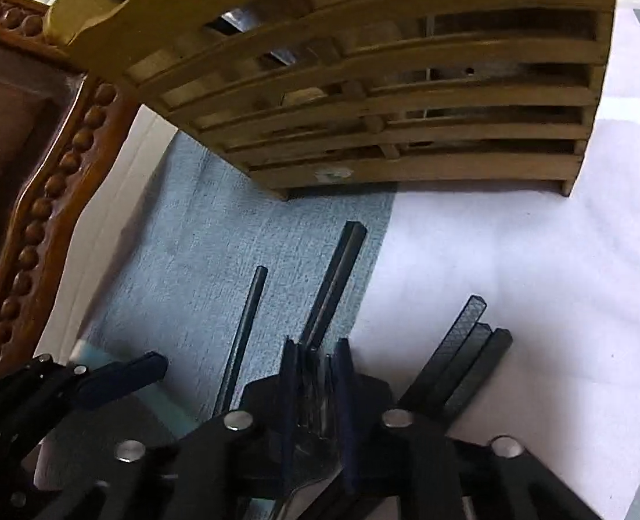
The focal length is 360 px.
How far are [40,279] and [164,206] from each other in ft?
0.26

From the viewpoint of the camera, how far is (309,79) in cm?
8.3

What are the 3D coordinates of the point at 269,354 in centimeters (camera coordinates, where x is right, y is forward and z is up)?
(-2.0, 13.6, -3.7)

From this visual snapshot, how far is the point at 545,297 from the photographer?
0.328 ft

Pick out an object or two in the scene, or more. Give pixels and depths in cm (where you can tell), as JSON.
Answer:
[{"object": "slatted bamboo holder", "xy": [381, 75]}, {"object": "fork", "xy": [315, 406], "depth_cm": 11.3}]

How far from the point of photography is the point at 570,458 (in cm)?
7.8

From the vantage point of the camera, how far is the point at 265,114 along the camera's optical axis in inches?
4.02

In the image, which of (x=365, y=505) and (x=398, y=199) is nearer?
(x=365, y=505)

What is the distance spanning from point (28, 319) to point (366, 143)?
15.7 cm

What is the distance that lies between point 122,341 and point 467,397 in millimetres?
169

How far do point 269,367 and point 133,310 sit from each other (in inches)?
3.56

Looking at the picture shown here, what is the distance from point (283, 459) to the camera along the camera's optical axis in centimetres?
6.9

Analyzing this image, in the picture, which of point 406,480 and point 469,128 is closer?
point 406,480

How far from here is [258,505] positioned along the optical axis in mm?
113

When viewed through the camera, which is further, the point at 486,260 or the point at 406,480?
the point at 486,260

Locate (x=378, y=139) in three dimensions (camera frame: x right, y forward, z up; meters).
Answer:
(0.018, 0.105, 0.037)

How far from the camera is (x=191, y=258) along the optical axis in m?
0.17

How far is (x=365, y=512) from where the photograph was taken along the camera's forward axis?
96 mm
